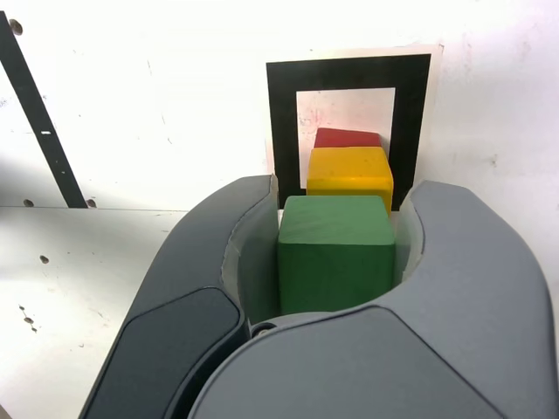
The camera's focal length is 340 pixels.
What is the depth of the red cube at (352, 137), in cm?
22.2
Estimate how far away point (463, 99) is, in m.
0.206
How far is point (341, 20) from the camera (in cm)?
19.4
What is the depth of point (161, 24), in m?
0.210
